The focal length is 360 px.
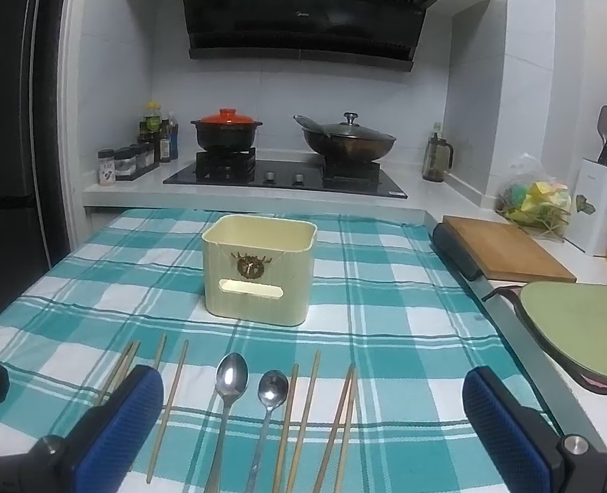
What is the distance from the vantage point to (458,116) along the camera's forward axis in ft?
4.107

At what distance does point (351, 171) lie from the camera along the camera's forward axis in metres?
1.190

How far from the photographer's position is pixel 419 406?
39.4cm

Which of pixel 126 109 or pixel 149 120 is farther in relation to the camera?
pixel 149 120

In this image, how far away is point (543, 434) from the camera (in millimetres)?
69

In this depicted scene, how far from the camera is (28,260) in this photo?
99.2cm

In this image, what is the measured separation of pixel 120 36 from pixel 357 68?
0.933 m

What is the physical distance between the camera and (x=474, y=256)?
2.136ft

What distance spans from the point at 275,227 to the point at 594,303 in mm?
596

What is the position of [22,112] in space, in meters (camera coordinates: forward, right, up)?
(0.810, -0.860, 0.418)

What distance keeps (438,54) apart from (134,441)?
63.99 inches

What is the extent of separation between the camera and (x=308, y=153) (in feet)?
4.902

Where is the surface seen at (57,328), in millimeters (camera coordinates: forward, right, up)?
(469, -390, -125)

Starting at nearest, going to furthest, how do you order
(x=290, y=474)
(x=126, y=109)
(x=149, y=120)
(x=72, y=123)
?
(x=290, y=474)
(x=72, y=123)
(x=126, y=109)
(x=149, y=120)

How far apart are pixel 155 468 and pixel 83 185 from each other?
0.958m

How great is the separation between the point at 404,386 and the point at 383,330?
124 millimetres

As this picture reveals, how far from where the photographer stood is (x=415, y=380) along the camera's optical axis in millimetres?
439

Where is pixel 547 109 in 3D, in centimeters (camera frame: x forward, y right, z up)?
(91.3, 77.7, 45.0)

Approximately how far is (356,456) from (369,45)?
4.411 feet

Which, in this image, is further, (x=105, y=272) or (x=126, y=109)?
(x=126, y=109)

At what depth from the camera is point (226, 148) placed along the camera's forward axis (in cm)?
118.4

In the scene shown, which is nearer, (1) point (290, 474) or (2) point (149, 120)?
(1) point (290, 474)

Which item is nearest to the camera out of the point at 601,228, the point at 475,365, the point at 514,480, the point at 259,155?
the point at 514,480
